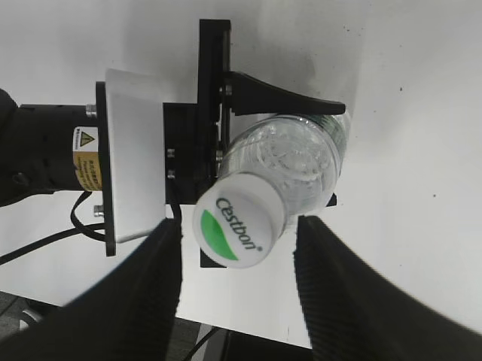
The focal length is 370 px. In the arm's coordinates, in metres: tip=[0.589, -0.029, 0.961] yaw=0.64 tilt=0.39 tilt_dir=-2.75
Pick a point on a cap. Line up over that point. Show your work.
Cap: at (239, 219)
Spot straight below the gripper: (243, 238)
Gap right in the image ~ -0.002 m
Gap up in the image ~ 0.006 m
Image right, in the arm's axes = (cos(yaw), sin(yaw)) = (cos(0.64), sin(0.64)) = (0.802, 0.597)
Image up, in the arm's axes = (-sin(yaw), cos(yaw)) = (-0.597, 0.802)
Move = gap right * image right + gap up * image up = -0.002 * (0.802, 0.597) + 0.006 * (-0.597, 0.802) = (-0.005, 0.004) m
Target = tip + move = (0.589, -0.029) + (-0.005, 0.004) = (0.584, -0.025) m
Length of the move = sqrt((-0.005)**2 + 0.004**2) = 0.006 m
Lined up to begin with (within 0.02 m)? 0.006 < 0.02, so yes
